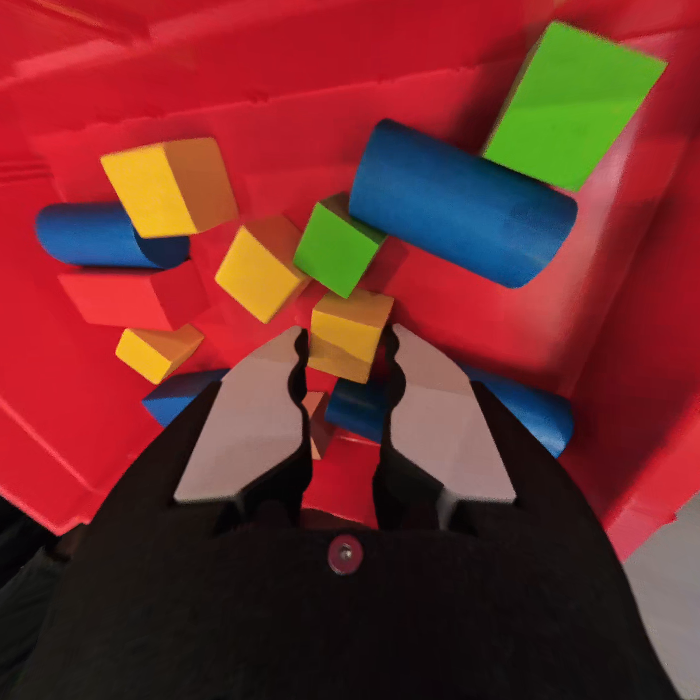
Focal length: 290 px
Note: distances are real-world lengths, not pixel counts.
1. how far between the spot at pixel [666, 640] and the spot at pixel [657, 40]
Use a full sentence.
The distance separating the spot at pixel [666, 640] and the spot at pixel [657, 40] is roughly 38.3 centimetres.
2. How much distance separates the camera from the spot at pixel [438, 11]? Use a full sentence.
The distance from the camera to the spot at pixel [438, 11] is 6.0 centimetres.
3. Estimate how far from the lens the spot at pixel [496, 443] is. Tell me briefly.
The spot at pixel [496, 443] sits 7.3 centimetres from the camera.
4. Give the 3D distance separating the spot at pixel [158, 58] and the spot at pixel [496, 443]. Use a full sentence.
A string stretched from the spot at pixel [158, 58] to the spot at pixel [496, 443] would measure 12.7 centimetres.
